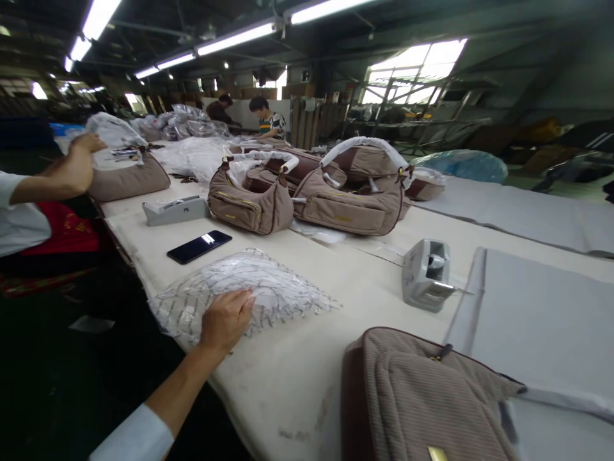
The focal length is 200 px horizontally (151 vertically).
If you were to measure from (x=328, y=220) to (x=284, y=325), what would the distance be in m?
0.39

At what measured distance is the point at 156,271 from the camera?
0.48 metres

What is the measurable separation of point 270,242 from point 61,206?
951mm

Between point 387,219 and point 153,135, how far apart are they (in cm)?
281.3

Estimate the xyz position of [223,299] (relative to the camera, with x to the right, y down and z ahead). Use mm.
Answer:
(-147, 159, 336)

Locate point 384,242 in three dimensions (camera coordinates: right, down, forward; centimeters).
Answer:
(25.0, 5.0, 69.1)

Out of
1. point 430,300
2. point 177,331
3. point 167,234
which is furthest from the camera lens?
point 167,234

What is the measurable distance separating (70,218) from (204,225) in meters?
0.63

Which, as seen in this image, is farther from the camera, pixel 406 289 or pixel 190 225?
pixel 190 225

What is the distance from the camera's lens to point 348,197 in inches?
23.71

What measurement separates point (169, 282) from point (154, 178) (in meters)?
0.73

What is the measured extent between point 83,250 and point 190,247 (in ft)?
1.84

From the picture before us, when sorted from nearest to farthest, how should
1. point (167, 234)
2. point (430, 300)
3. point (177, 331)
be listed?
point (177, 331) → point (430, 300) → point (167, 234)

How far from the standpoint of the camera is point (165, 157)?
1094 millimetres

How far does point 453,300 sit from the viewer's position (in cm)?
51.9

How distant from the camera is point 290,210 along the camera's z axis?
604mm

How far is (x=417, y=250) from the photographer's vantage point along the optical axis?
0.57 metres

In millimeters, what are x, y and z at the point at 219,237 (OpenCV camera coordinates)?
(-279, 31, 604)

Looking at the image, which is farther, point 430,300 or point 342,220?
point 342,220

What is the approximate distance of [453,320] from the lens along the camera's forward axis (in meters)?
0.46

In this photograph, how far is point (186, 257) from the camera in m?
0.53

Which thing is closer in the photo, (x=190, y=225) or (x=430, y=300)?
(x=430, y=300)

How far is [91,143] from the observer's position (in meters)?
0.59
